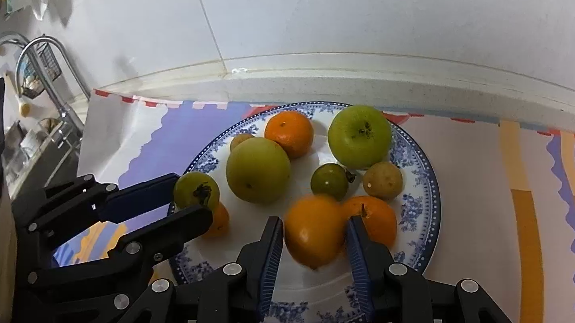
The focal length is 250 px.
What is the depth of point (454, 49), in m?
0.18
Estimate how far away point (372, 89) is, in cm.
22.5
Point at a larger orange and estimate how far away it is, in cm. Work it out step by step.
Location: (289, 129)
Edge pixels: (273, 116), (310, 147)
Size in the image = sqrt((310 - 273)^2 + (147 - 116)^2) = 48 px
Physical size ≈ 4.1 cm
Distance from the camera = focal length * physical size / size in the image = 250 * 4.1 / 48 = 21.4 cm
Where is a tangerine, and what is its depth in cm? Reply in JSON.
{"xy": [378, 216], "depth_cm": 13.3}
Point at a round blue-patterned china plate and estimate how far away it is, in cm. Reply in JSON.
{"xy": [314, 306], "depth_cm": 12.6}
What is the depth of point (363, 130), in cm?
17.1
